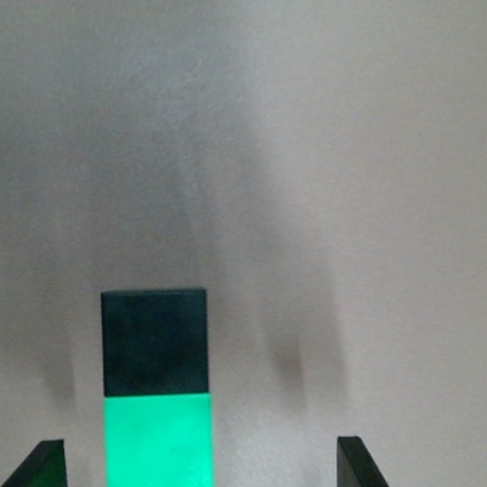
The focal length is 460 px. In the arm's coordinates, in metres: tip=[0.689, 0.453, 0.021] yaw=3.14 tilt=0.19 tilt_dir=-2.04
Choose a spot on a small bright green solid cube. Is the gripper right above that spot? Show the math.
Small bright green solid cube: pixel (159, 455)
Where the gripper would land: (201, 445)
Gap right in the picture ≈ -0.014 m
Gap up in the picture ≈ 0.004 m
Picture right, in the arm's axes = (cos(yaw), sin(yaw)) = (cos(3.14), sin(3.14)) = (-1.000, 0.002)
Picture up, in the arm's axes = (-sin(yaw), cos(yaw)) = (-0.002, -1.000)
Move = gap right · picture right + gap up · picture up = -0.014 · (-1.000, 0.002) + 0.004 · (-0.002, -1.000) = (0.014, -0.004) m
Goal = tip + move = (0.689, 0.453) + (0.014, -0.004) = (0.703, 0.449) m
Distance to move = √(0.014² + (-0.004)²) = 0.015 m
Lined up (within 0.02 m)? 0.015 < 0.02, so yes
